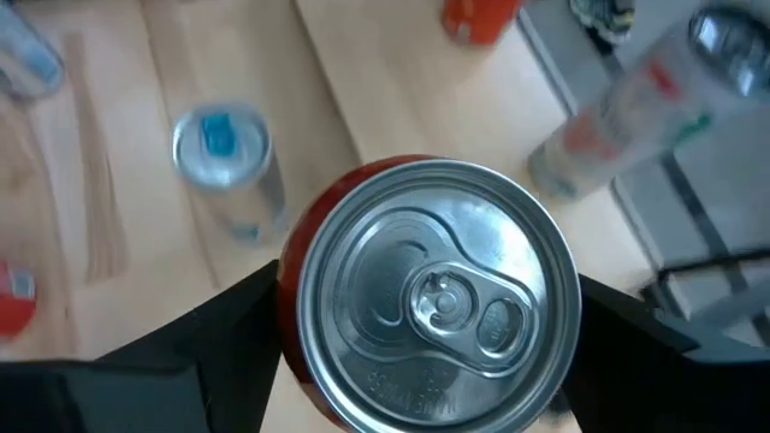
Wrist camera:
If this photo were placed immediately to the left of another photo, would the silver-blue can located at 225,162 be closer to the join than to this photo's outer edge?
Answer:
no
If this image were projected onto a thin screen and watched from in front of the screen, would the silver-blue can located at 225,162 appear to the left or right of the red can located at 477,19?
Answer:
left
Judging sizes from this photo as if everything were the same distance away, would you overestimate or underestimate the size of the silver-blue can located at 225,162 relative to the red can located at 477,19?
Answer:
overestimate
